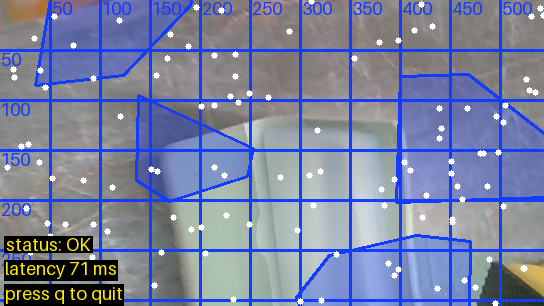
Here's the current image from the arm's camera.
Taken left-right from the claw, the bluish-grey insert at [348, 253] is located 2 inches to the right.
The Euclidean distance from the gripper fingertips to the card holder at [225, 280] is 5 inches.
